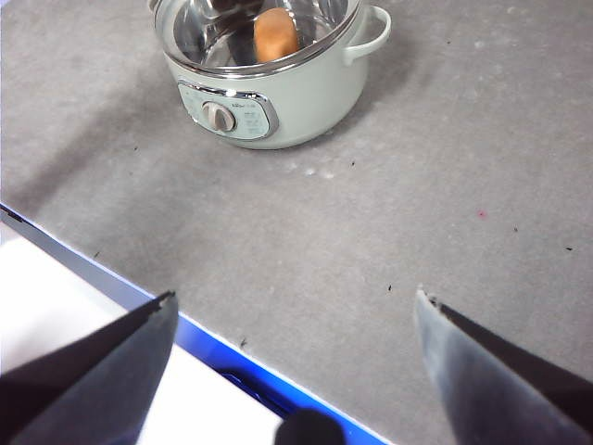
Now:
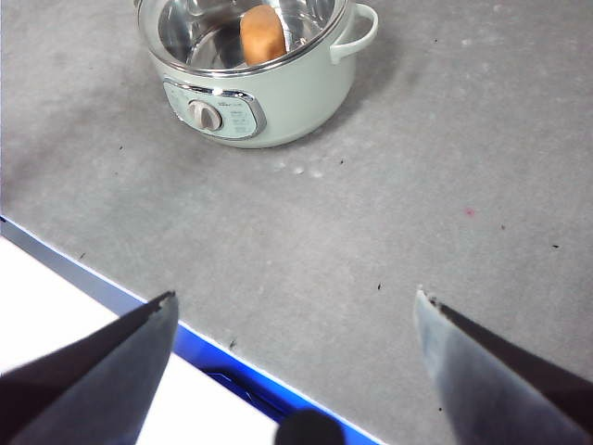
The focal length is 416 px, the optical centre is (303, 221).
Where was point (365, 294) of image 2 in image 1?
[375, 295]
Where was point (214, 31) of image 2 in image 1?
[228, 34]
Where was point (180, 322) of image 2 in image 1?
[191, 320]
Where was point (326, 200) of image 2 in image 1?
[337, 201]
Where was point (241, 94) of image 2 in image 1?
[254, 95]
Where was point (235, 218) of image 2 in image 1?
[247, 218]
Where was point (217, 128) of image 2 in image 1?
[230, 129]
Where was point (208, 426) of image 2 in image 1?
[218, 424]
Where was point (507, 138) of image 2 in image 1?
[520, 140]
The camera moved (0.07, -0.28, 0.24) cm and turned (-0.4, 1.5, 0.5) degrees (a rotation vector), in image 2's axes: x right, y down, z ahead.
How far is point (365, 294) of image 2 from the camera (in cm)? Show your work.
In image 1: (375, 295)
Lens distortion: small
With the camera's turn undone = (375, 295) rotated by (0.4, -1.5, -0.5) degrees = (364, 291)
Disparity in y = 291 - 294 = -3 px, too small to triangulate
Depth by eye ≈ 43.2 cm
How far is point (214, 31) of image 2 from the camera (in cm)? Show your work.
In image 1: (228, 34)
Lens distortion: small
With the camera's turn undone = (228, 34) rotated by (0.4, -1.5, -0.5) degrees = (215, 30)
Disparity in x = 215 - 214 = 1 px, too small to triangulate
Depth by eye ≈ 53.8 cm
